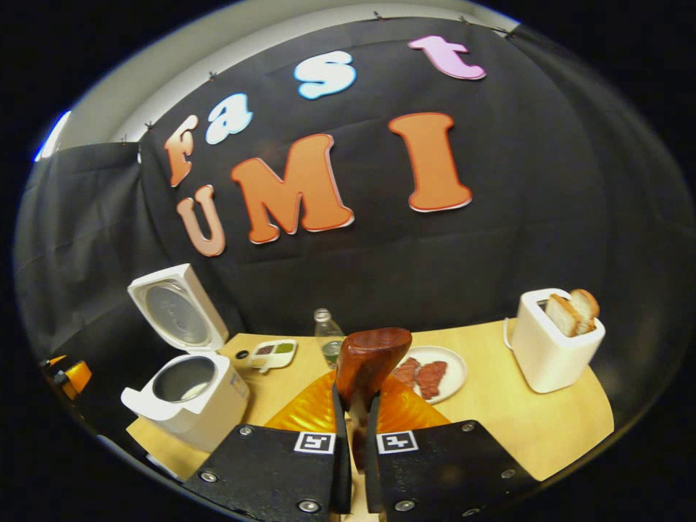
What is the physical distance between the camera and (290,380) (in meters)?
0.528

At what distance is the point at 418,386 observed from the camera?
404mm

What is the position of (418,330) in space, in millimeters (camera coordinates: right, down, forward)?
(215, 239, 655)

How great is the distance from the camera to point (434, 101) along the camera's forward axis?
0.430 metres

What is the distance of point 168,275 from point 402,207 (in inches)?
21.78

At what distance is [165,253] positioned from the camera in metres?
0.897

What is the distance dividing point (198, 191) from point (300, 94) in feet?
1.762

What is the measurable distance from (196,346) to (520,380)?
0.744 metres

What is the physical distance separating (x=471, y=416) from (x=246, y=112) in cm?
107.2

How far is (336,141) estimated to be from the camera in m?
0.534

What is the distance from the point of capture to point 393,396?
0.097 meters

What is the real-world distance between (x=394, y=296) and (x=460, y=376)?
0.316 m

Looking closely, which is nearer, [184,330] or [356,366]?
[356,366]

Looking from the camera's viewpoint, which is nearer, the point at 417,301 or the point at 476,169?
the point at 476,169

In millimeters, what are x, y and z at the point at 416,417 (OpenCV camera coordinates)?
(30, 78, 77)

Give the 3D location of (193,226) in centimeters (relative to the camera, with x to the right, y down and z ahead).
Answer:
(-61.8, -16.0, 77.4)

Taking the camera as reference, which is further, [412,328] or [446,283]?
[412,328]

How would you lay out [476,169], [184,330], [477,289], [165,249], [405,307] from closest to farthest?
1. [184,330]
2. [476,169]
3. [477,289]
4. [405,307]
5. [165,249]

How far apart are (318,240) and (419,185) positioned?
31.8 centimetres

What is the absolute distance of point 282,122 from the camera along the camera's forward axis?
546 mm

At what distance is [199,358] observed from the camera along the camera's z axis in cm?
42.8

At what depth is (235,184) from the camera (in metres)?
0.657

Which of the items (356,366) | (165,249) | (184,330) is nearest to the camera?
(356,366)
